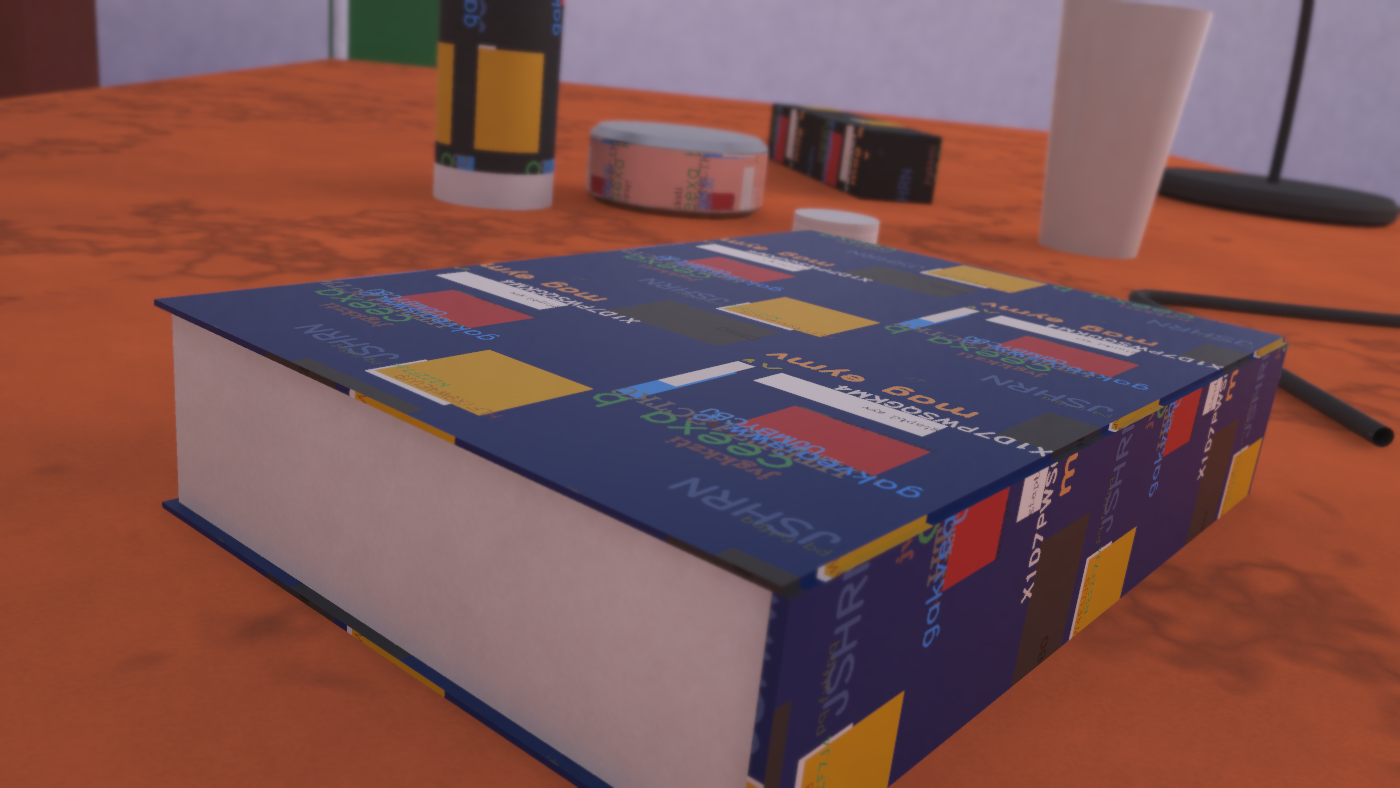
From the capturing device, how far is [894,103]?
11.864 feet

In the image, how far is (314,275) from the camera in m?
0.346

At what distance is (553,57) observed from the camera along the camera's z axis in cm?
49.0

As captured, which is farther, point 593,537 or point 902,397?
point 902,397

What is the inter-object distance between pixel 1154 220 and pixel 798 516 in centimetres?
65.0

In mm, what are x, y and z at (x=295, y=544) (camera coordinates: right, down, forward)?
(-57, 21, 164)

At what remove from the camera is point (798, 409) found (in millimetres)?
155

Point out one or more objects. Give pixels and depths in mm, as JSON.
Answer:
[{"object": "can", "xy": [676, 170], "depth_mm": 511}, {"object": "box", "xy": [855, 153], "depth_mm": 656}]

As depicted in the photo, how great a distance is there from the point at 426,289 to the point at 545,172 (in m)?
0.316

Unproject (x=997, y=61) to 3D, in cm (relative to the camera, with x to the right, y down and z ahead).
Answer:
(95.8, -107.1, 371.1)

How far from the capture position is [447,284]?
203mm

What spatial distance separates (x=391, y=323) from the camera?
0.175 m

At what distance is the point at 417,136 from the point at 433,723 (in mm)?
640

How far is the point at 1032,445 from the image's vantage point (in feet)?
0.494

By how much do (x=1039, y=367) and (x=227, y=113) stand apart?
2.233 feet

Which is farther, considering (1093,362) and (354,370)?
(1093,362)

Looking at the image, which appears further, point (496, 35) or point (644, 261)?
point (496, 35)

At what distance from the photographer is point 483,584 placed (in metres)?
0.137
